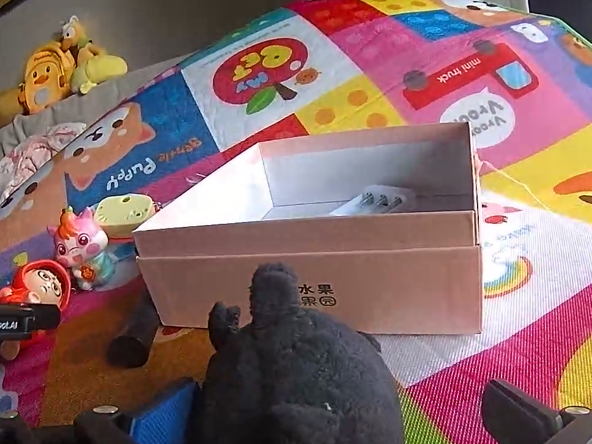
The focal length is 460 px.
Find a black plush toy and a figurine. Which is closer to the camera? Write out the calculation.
Black plush toy: pixel (298, 417), depth ≈ 9.7 cm
Figurine: pixel (81, 240), depth ≈ 33.1 cm
Depths: 9.7 < 33.1
Closer to the camera: black plush toy
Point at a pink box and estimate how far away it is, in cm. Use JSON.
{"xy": [407, 271], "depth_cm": 21.7}
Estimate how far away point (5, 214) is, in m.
0.462
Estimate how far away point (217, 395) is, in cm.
11.1
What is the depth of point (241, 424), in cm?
10.3
